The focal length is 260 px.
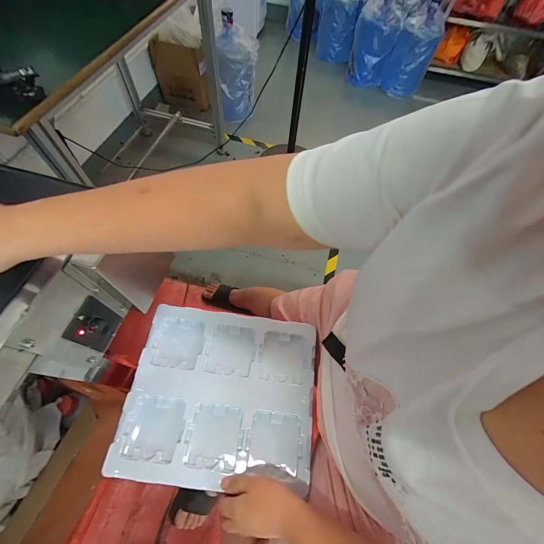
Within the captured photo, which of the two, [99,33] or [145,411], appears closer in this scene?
[145,411]

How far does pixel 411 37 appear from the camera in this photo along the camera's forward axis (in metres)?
1.61

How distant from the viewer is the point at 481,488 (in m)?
0.16

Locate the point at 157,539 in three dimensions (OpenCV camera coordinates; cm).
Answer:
(-32.3, 75.8, 74.6)

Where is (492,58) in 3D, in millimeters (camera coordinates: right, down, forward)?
(1556, -1509, 1861)

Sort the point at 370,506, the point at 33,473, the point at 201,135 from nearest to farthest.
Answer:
1. the point at 370,506
2. the point at 33,473
3. the point at 201,135

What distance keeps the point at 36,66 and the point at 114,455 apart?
1.00m

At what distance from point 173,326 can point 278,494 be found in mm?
322

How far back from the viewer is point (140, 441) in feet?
1.41

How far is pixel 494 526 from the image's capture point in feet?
0.48

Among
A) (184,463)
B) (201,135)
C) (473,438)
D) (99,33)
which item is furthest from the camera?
(201,135)

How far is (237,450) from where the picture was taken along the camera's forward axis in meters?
0.44

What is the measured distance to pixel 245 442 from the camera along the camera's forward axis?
443mm

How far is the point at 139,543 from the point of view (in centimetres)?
73.6

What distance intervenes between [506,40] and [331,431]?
273.2 cm

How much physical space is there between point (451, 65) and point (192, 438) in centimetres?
263.0

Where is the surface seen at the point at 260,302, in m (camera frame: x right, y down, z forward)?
(-0.035, 0.098, 0.836)

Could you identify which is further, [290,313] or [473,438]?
[290,313]

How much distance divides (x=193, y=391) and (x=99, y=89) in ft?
4.76

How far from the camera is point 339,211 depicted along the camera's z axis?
0.638ft

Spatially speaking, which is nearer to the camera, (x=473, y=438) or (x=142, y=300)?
(x=473, y=438)

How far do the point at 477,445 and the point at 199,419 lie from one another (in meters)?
0.40

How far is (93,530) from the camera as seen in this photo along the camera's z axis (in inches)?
27.90
